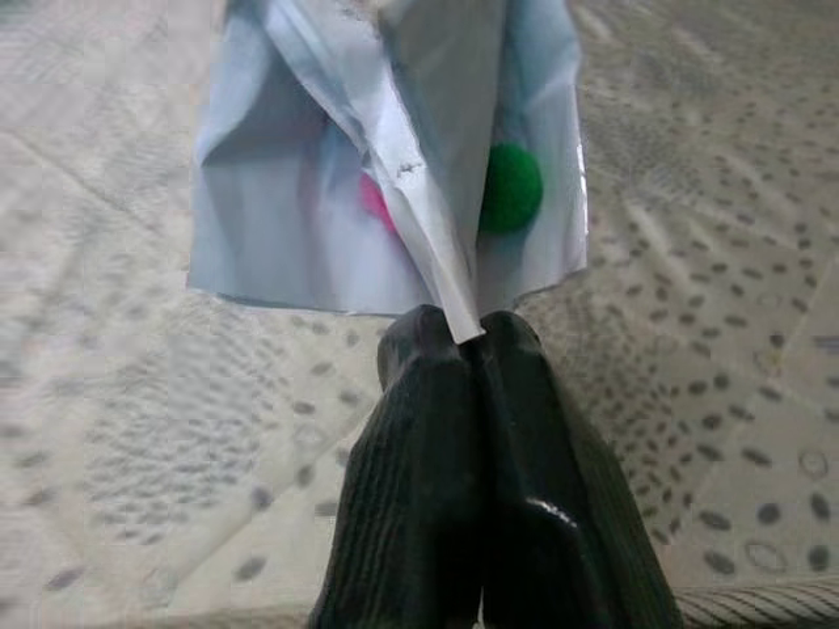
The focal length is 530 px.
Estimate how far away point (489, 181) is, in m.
0.12
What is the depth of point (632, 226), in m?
0.27
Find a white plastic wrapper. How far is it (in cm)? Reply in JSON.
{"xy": [397, 91], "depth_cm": 9.1}
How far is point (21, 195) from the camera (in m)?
0.29
